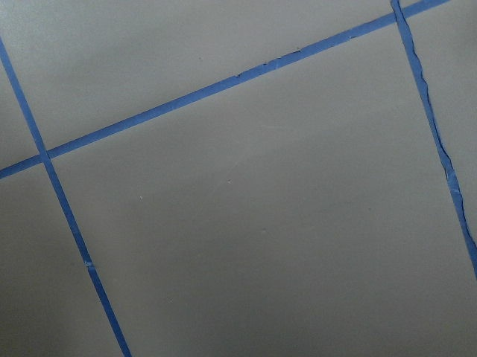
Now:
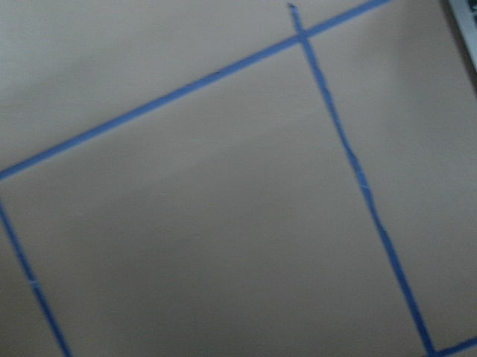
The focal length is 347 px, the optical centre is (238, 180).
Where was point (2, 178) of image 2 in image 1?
[61, 155]
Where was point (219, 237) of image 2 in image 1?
[286, 233]
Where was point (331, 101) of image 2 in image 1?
[427, 91]
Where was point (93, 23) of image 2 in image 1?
out of view
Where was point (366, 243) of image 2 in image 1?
[450, 253]
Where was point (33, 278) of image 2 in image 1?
[90, 260]
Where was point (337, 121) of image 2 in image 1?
[432, 115]
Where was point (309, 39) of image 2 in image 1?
[408, 18]
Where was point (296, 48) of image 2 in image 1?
[391, 29]
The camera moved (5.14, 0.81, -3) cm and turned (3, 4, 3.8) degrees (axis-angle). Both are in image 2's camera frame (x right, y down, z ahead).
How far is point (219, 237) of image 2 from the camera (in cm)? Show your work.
In image 1: (286, 233)
Lens distortion: small
Corrected for the turn = (286, 233) rotated by (-3, -4, -3.8) degrees = (266, 249)
Disparity in x = 266 - 219 = 47 px
Pixels from centre = 266 - 238 = 28 px
Depth = (focal length * move right - pixels from centre * move ahead) / disparity = (347 * 5.14 - 28 * (-3)) / 47 = (1783.58 - (-84)) / 47 = 1867.58 / 47 = 39.7 cm
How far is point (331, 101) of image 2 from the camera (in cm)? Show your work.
In image 1: (427, 91)
Lens distortion: small
Corrected for the turn = (427, 91) rotated by (-3, -4, -3.8) degrees = (389, 102)
Disparity in x = 389 - 331 = 58 px
Pixels from centre = 389 - 238 = 151 px
Depth = (focal length * move right - pixels from centre * move ahead) / disparity = (347 * 5.14 - 151 * (-3)) / 58 = (1783.58 - (-453)) / 58 = 2236.58 / 58 = 38.6 cm
